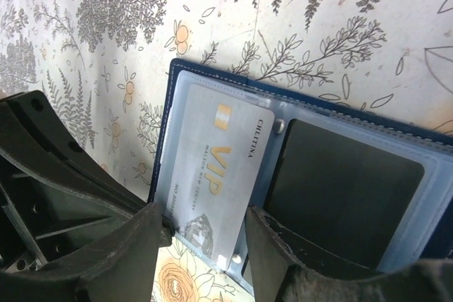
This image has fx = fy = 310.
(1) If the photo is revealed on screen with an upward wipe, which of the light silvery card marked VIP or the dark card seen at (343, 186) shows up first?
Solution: the dark card
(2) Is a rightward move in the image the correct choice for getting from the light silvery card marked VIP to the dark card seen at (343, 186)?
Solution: yes
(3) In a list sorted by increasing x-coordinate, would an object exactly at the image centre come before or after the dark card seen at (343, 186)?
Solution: before
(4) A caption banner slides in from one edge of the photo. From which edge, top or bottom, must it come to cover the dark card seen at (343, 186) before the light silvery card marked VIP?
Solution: bottom
